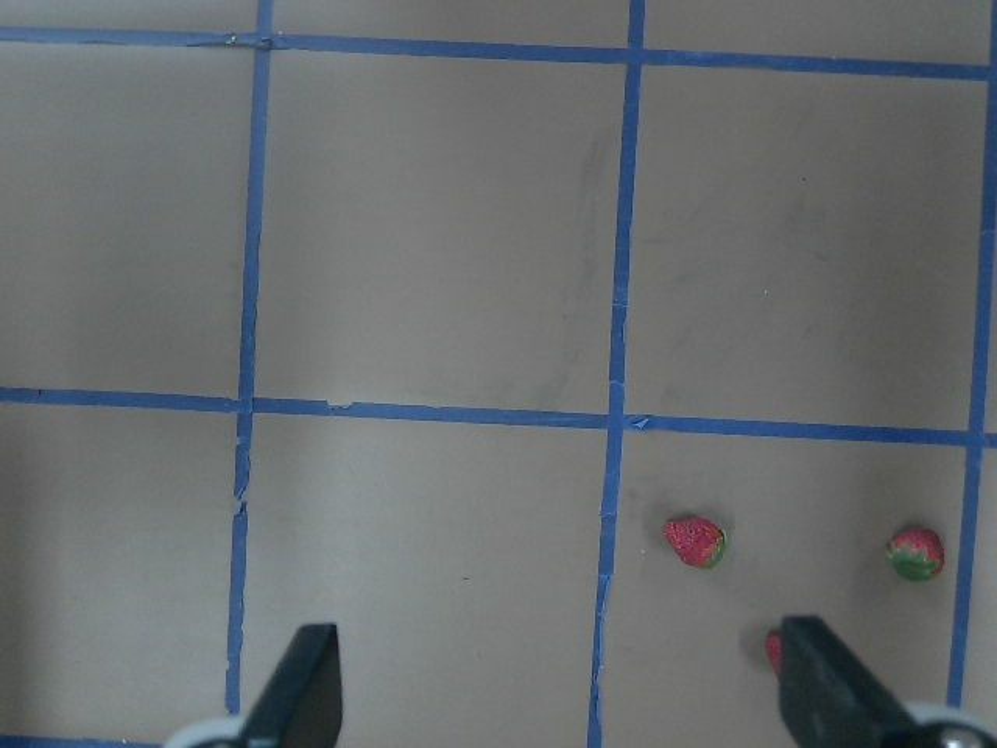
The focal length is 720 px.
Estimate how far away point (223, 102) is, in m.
0.47
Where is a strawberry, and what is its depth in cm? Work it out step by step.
Position in the image: (697, 538)
Endpoints: (675, 519), (718, 562)
Apparent size = sqrt((718 - 675)**2 + (562 - 519)**2) = 61 px
Physical size ~ 3.6 cm
Depth = focal length * physical size / apparent size = 720 * 3.6 / 61 = 42.5 cm
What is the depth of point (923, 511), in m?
0.47
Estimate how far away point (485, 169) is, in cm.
46.8
